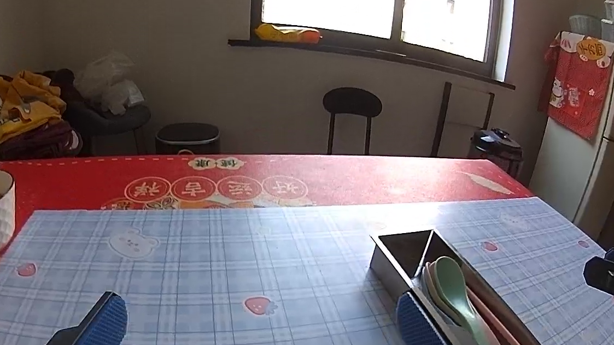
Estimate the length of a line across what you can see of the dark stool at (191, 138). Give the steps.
Real span ≈ 22.6 cm
Edges: (156, 138), (219, 138)
Span in pixels = 219 - 156 = 63 px
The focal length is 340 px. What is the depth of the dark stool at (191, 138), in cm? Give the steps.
Distance = focal length * real span / span in pixels = 340 * 22.6 / 63 = 122.0 cm
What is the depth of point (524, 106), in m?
1.477
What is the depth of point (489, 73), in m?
1.498
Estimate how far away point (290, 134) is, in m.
1.391
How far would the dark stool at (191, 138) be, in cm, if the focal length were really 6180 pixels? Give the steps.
Distance = focal length * real span / span in pixels = 6180 * 22.6 / 63 = 2217.0 cm
